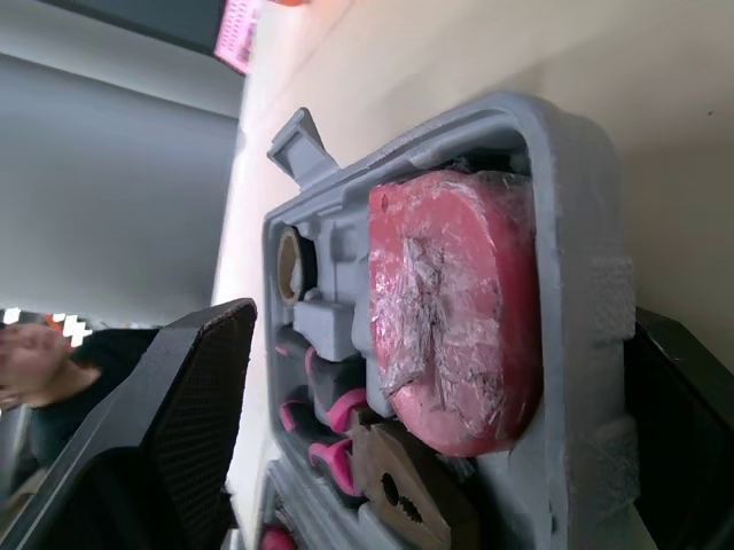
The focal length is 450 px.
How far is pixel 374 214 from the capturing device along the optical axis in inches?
4.13

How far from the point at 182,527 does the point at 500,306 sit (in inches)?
2.23

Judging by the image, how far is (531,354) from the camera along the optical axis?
0.068 m

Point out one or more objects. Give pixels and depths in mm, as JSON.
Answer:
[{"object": "tape measure", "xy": [449, 311], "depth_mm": 79}]

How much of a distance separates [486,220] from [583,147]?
17 millimetres

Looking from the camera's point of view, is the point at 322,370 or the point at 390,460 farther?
the point at 322,370

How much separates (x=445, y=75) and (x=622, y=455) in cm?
13.8

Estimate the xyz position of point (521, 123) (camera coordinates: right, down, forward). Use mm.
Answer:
(22, -23, 66)

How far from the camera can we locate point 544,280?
0.208ft

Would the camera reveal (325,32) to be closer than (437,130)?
No

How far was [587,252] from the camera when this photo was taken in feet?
0.210

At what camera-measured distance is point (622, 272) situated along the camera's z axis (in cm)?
6.8

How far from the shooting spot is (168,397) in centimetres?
6.2

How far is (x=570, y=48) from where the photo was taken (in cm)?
10.7

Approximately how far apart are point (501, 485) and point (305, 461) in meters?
0.099

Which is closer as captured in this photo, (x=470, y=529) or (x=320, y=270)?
(x=470, y=529)

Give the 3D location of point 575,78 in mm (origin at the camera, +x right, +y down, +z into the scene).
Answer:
(49, -47, 105)

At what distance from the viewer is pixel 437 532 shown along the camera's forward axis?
0.317ft
